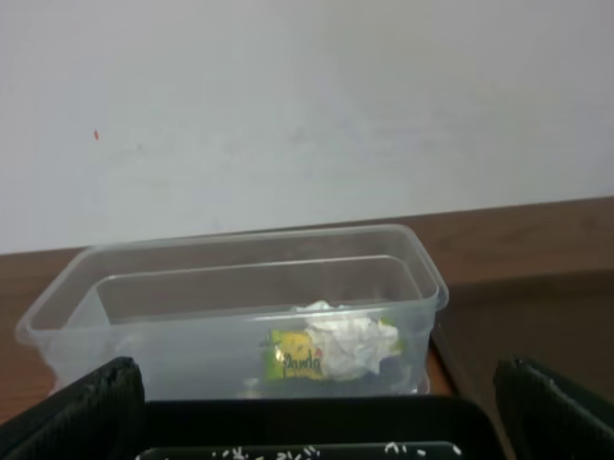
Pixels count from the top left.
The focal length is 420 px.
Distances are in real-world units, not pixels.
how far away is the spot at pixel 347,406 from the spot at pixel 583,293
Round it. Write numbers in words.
thirty-three centimetres
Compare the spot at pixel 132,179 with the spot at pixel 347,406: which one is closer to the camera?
the spot at pixel 347,406
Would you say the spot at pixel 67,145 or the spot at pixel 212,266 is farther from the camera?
the spot at pixel 67,145
